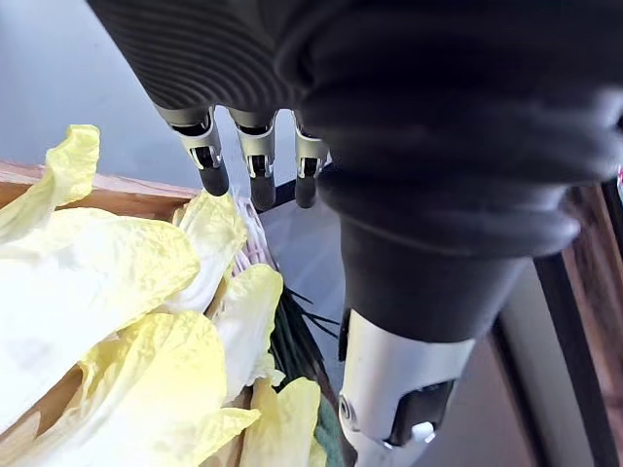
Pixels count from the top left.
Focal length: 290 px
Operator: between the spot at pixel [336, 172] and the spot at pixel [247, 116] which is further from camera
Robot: the spot at pixel [247, 116]
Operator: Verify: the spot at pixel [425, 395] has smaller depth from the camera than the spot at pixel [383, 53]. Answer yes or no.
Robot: no
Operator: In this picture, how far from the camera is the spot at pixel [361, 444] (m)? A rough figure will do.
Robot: roughly 0.10 metres
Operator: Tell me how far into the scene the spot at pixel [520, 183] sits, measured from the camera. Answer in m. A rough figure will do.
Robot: roughly 0.05 metres
